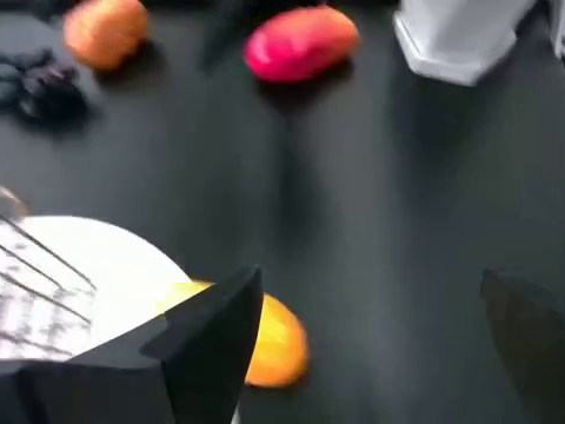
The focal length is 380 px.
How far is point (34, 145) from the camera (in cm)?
37.9
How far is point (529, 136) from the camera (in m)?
0.391
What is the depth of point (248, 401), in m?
0.285
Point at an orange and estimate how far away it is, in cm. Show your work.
Location: (281, 352)
Edges: (273, 386), (289, 311)
Size in pixels = √((289 − 273)² + (386 − 311)²) = 77 px
Actual size ≈ 5.1 cm
Distance from the camera = focal length × actual size ÷ size in pixels = 380 × 5.1 ÷ 77 = 25.2 cm
